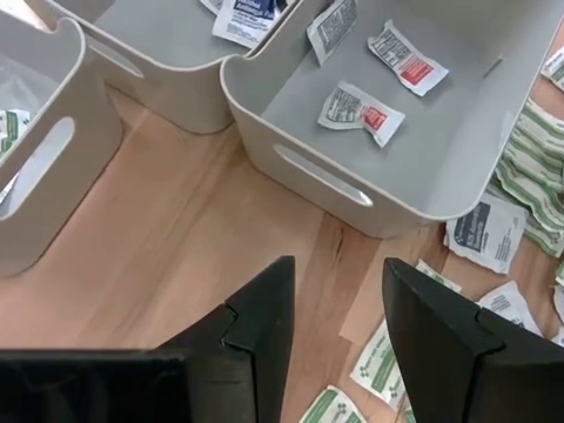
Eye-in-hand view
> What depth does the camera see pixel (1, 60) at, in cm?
About 26 centimeters
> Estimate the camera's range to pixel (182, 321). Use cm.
About 23 centimeters
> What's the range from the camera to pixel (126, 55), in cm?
About 19 centimeters
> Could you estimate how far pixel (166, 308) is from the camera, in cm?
About 23 centimeters
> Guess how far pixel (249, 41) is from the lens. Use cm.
About 27 centimeters
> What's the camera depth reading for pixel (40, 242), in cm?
About 22 centimeters
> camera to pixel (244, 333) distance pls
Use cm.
About 6 centimeters
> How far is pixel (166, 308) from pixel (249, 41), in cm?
About 19 centimeters
